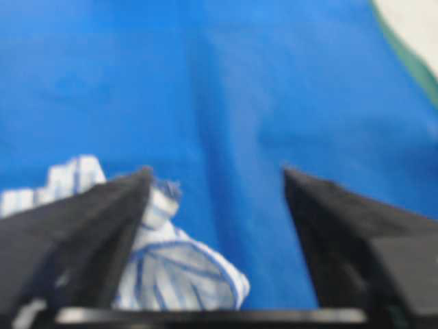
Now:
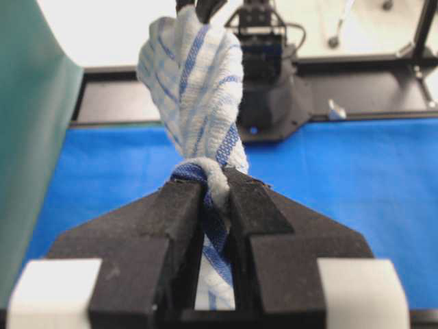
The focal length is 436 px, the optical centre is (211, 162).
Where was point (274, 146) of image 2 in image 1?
out of view
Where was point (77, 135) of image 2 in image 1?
out of view
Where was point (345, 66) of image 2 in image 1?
out of view
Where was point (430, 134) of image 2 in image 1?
out of view
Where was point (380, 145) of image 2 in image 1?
out of view
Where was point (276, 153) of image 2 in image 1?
out of view
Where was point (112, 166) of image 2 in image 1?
out of view
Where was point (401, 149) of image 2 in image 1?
out of view
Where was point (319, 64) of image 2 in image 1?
out of view
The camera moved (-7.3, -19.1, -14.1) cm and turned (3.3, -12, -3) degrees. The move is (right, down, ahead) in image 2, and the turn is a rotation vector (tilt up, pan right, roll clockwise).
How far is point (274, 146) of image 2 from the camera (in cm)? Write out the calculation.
In image 1: out of view, so can't triangulate
Estimated depth ≈ 69.1 cm
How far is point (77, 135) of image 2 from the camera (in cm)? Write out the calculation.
In image 1: out of view, so can't triangulate
Estimated depth ≈ 75.6 cm
